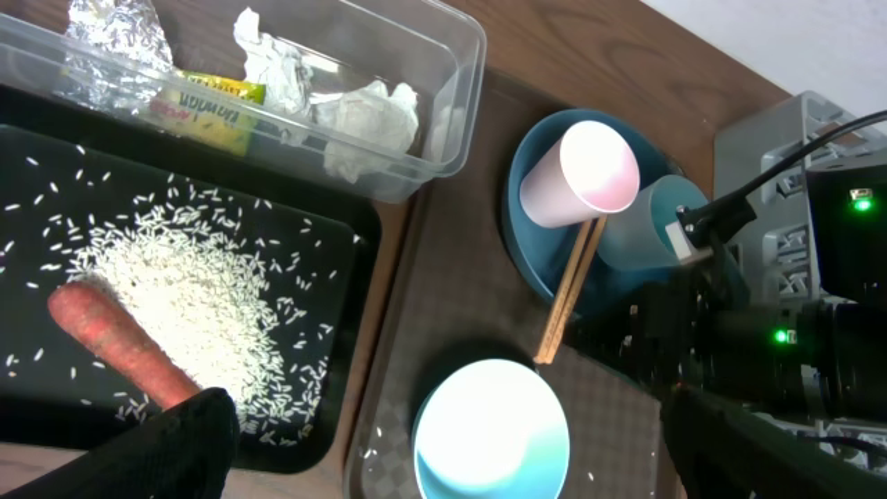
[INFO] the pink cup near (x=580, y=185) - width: 94 mm
